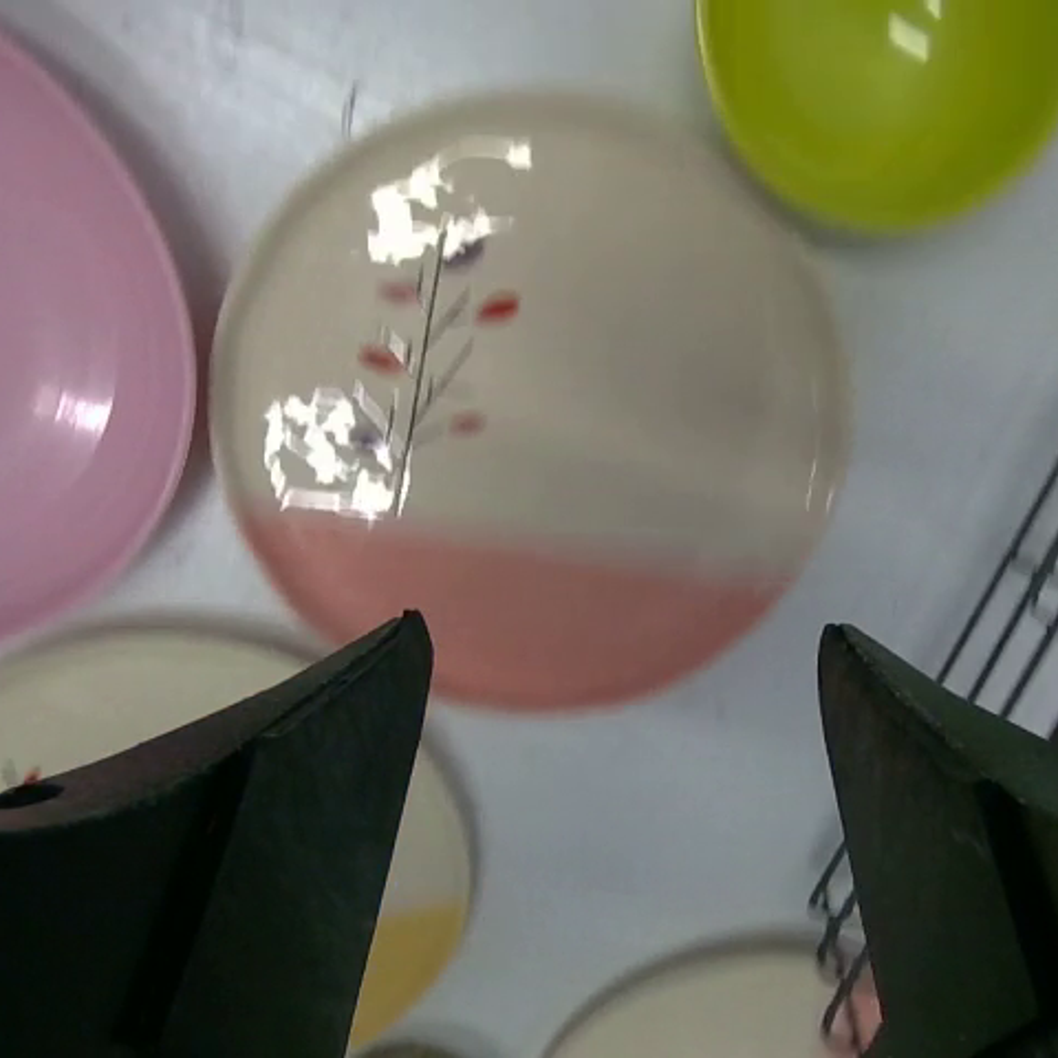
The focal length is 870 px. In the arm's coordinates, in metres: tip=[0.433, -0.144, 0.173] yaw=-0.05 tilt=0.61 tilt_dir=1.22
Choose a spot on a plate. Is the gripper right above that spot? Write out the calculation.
Plate: pixel (530, 402)
Where the gripper would land: (549, 450)
Offset right in the picture ≈ -0.007 m
Offset up in the picture ≈ 0.017 m
Picture right, in the arm's axes = (cos(yaw), sin(yaw)) = (cos(-0.05), sin(-0.05)) = (0.999, -0.050)
Picture up, in the arm's axes = (-sin(yaw), cos(yaw)) = (0.050, 0.999)
Move = offset right × picture right + offset up × picture up = -0.007 × (0.999, -0.050) + 0.017 × (0.050, 0.999) = (-0.006, 0.017) m
Target = tip + move = (0.433, -0.144) + (-0.006, 0.017) = (0.427, -0.127) m
Distance to move = √((-0.006)² + 0.017²) = 0.018 m
Lined up (within 0.02 m)? 0.018 < 0.02, so yes
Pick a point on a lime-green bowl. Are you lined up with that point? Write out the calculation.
Lime-green bowl: pixel (882, 115)
Where the gripper would land: (549, 450)
Offset right in the picture ≈ 0.106 m
Offset up in the picture ≈ 0.107 m
Picture right, in the arm's axes = (cos(yaw), sin(yaw)) = (cos(-0.05), sin(-0.05)) = (0.999, -0.050)
Picture up, in the arm's axes = (-sin(yaw), cos(yaw)) = (0.050, 0.999)
Move = offset right × picture right + offset up × picture up = 0.106 × (0.999, -0.050) + 0.107 × (0.050, 0.999) = (0.111, 0.102) m
Target = tip + move = (0.433, -0.144) + (0.111, 0.102) = (0.544, -0.042) m
Distance to move = √(0.111² + 0.102²) = 0.151 m
Lined up (within 0.02 m)? 0.151 ≥ 0.02, so no
